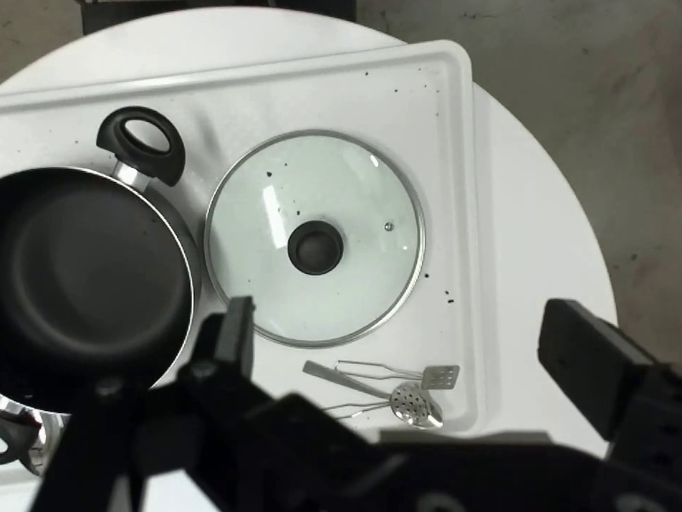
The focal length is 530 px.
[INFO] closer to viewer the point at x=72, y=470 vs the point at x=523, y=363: The point at x=72, y=470
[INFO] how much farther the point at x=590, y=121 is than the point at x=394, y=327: 699 mm
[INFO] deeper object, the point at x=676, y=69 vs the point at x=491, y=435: The point at x=676, y=69
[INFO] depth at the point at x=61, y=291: 590 mm
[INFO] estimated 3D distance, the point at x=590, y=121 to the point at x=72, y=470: 1436 mm
